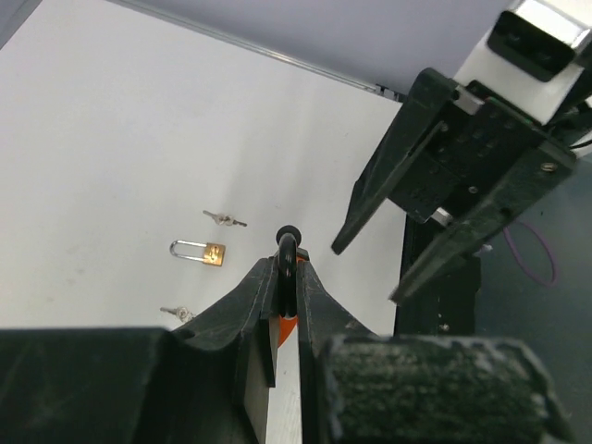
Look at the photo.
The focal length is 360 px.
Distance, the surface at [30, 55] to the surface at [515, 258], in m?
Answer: They're about 0.877 meters apart.
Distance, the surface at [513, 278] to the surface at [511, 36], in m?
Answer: They're about 0.534 meters apart.
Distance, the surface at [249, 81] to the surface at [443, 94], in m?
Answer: They're about 0.513 meters apart.
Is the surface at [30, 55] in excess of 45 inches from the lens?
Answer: No.
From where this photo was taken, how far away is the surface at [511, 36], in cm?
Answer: Around 18.7 centimeters.
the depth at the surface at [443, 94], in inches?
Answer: I'd estimate 8.1 inches.
